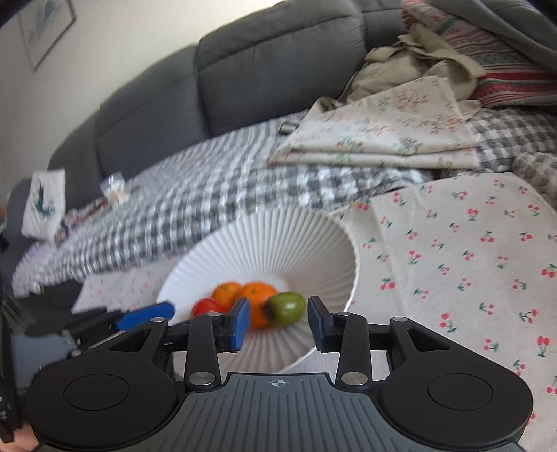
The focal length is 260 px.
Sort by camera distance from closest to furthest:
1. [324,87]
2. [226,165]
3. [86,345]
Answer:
[86,345] < [226,165] < [324,87]

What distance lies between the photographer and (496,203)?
20.7cm

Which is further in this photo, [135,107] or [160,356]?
[135,107]

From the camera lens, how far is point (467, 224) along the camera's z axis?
0.714 feet

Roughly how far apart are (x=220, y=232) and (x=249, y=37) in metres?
0.726

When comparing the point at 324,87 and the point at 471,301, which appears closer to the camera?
the point at 471,301

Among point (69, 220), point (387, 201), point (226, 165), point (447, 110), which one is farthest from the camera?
point (69, 220)

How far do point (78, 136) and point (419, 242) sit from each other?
1.449 m

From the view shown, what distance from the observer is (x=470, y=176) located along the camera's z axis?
24.6 centimetres

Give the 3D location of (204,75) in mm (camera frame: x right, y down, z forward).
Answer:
(-265, -578, 751)

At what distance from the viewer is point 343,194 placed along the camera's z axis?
31.7 cm

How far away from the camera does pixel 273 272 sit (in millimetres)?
281

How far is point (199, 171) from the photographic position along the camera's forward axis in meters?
0.494

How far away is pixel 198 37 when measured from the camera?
80.4cm

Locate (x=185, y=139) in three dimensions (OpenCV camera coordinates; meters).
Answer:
(-0.330, -0.352, 0.823)

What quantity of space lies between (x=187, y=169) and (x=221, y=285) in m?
0.437

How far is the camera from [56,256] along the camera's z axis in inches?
23.92

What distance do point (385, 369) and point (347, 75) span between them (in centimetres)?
72.8

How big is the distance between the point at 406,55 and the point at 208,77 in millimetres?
637

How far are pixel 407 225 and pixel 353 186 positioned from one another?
90mm

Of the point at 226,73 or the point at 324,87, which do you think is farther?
the point at 226,73

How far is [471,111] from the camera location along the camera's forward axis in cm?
29.4

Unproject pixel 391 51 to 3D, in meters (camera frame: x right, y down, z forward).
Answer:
(0.280, -0.473, 0.478)
